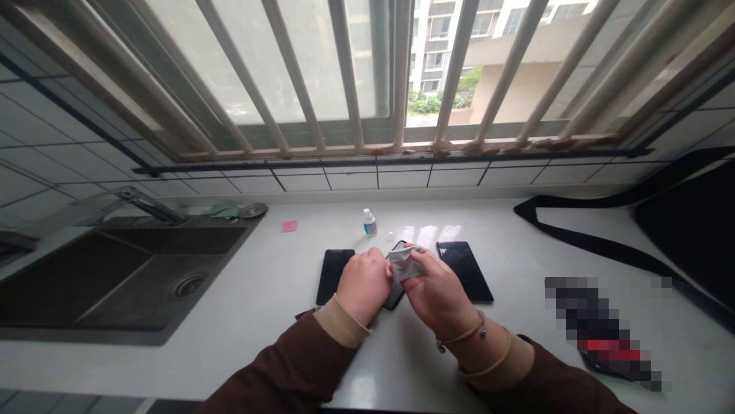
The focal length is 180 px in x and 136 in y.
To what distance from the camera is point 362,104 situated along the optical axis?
1.785 ft

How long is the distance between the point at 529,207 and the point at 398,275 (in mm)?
488

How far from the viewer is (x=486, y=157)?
1.559 ft

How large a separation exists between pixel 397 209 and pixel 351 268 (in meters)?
0.311

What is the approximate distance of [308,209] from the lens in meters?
0.613

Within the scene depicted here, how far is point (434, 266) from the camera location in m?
0.266

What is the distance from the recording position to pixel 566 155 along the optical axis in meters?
0.463

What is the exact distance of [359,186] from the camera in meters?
0.566

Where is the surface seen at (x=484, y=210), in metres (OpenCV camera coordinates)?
(0.335, 0.009, 0.554)

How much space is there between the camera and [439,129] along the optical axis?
43.3cm

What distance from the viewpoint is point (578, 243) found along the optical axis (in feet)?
1.384

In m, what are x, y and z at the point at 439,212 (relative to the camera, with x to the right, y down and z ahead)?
(0.199, 0.017, 0.555)

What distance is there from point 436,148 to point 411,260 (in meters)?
0.360

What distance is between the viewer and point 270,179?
22.10 inches

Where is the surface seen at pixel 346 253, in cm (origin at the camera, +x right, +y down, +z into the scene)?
(-6.2, 14.2, 42.7)

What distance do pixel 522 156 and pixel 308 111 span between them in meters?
0.543

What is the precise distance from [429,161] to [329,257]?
404 millimetres

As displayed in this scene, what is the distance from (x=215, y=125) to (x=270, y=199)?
0.287m
